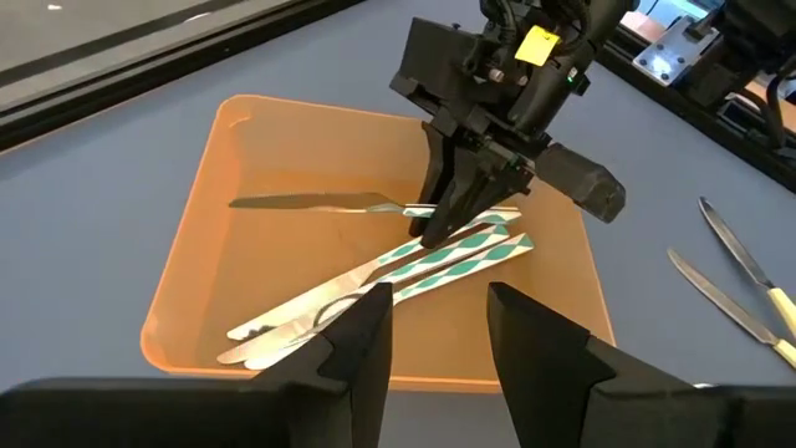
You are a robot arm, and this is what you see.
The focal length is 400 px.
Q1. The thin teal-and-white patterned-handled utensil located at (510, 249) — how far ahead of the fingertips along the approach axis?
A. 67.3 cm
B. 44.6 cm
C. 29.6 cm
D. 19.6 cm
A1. D

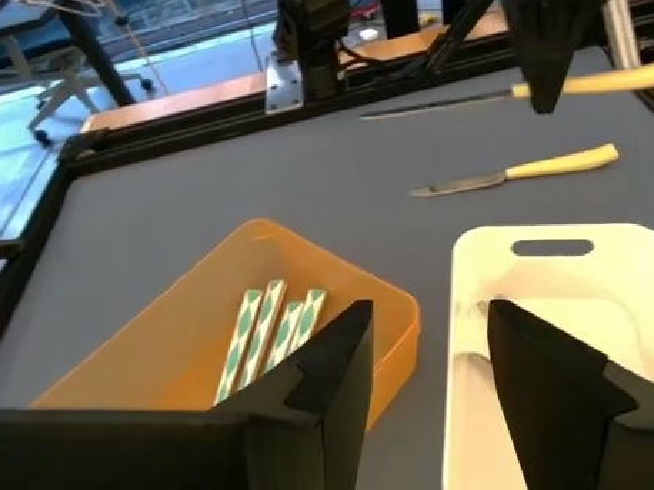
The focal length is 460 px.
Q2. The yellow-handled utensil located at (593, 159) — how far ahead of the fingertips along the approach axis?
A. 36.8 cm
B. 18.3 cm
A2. A

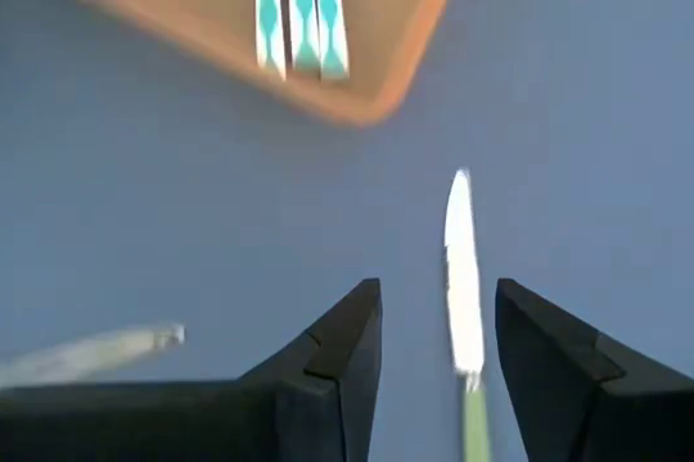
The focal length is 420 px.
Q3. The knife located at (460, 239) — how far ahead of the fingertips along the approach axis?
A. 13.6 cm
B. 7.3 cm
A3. A

